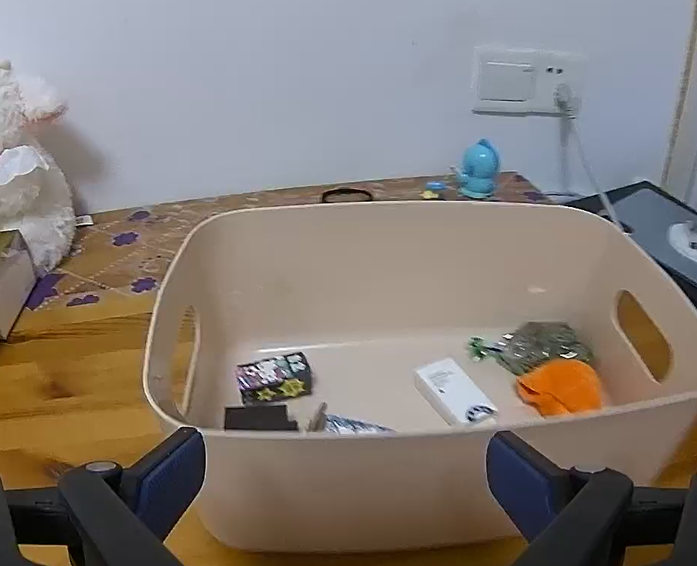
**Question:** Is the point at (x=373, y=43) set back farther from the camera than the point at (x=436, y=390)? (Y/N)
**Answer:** Y

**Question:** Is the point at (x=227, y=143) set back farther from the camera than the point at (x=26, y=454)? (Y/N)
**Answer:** Y

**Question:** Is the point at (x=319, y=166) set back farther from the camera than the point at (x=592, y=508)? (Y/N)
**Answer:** Y

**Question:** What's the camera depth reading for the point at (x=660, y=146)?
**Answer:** Approximately 32.5 in

